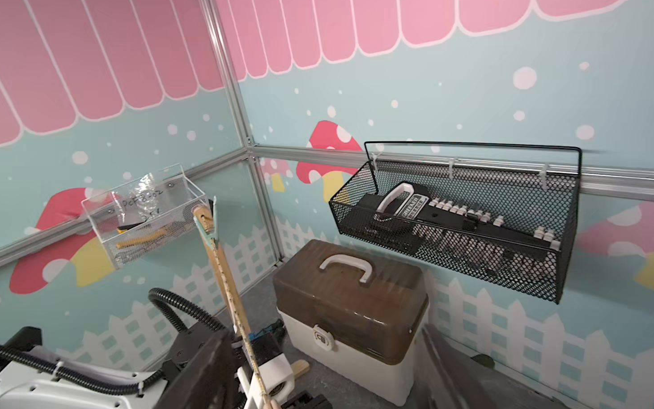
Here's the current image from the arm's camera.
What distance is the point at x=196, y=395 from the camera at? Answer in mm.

Around 73 millimetres.

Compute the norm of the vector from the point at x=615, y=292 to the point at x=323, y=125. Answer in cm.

About 63.7 centimetres apart.

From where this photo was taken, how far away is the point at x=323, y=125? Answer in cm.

It's roughly 77.9 centimetres from the lens.

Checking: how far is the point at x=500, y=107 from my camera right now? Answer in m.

Looks like 0.489 metres.

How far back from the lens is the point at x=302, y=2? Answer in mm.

The point at x=302, y=2 sits about 660 millimetres away.

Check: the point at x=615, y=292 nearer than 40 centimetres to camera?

Nope.

